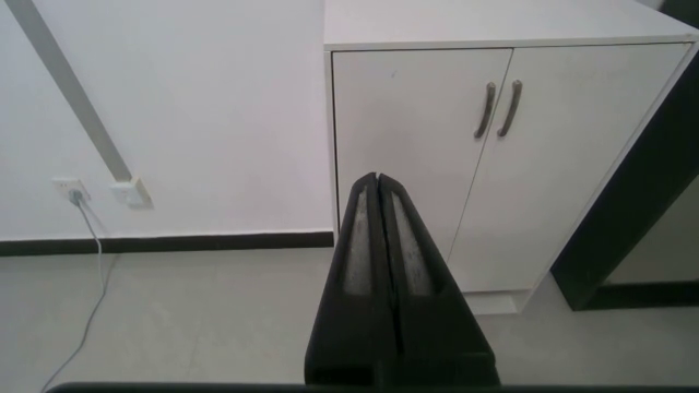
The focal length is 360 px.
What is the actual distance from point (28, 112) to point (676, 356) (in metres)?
1.715

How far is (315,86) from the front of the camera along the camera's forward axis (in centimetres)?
78.0

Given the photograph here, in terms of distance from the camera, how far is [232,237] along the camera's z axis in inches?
43.88

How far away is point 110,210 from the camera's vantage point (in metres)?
1.026

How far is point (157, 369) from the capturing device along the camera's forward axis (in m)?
0.910

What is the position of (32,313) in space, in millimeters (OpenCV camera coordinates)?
(-903, 324, 1015)

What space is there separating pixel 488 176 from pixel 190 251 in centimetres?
93.8

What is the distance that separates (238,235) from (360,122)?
716 mm

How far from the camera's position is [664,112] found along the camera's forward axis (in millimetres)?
683

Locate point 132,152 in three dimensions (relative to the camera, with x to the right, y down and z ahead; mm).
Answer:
(-537, -121, 888)

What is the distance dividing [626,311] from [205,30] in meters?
1.309

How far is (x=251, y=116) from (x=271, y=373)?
0.638 metres

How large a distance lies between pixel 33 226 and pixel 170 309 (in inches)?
19.68

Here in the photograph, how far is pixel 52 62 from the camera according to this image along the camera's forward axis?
0.715 m

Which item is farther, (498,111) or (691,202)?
(691,202)

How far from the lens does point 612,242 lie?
32.26 inches

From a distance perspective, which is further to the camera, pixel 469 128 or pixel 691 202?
pixel 691 202

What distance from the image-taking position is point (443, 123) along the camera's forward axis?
0.544m

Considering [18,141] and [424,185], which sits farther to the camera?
[18,141]

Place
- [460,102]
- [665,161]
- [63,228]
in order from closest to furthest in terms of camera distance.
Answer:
[460,102], [665,161], [63,228]

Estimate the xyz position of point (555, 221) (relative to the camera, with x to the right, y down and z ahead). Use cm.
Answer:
(41.9, 4.1, 71.9)

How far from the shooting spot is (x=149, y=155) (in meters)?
0.898

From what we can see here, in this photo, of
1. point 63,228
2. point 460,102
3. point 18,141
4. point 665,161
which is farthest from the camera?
point 63,228
